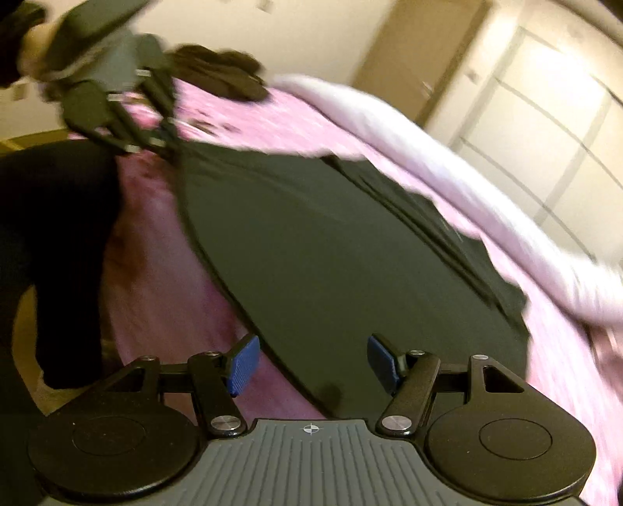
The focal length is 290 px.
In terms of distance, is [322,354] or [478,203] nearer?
[322,354]

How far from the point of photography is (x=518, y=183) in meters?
1.635

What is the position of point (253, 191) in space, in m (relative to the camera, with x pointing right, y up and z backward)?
(-0.067, 0.087, -0.303)

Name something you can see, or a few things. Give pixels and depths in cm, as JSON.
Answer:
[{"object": "shirt", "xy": [331, 253], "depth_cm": 27.7}, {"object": "pale ribbed blanket", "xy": [448, 164], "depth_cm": 77.9}]

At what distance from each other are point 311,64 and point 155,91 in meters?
2.048

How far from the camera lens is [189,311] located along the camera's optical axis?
18.3cm

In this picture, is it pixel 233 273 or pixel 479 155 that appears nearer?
pixel 233 273

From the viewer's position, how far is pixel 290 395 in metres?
0.154

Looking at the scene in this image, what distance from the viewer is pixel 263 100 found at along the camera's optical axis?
2.188 ft

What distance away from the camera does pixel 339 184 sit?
1.431 feet

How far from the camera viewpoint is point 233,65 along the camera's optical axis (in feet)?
2.099

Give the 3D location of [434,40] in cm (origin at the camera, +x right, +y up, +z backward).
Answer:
(95.8, 185.2, -162.5)

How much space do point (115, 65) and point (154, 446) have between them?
0.243 m

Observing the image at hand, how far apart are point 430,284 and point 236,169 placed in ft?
0.880

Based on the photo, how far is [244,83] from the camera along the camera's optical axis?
2.042 ft

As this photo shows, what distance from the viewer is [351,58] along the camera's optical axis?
184.9cm

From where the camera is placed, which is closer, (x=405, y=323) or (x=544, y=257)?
(x=405, y=323)

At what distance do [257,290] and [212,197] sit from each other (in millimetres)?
118
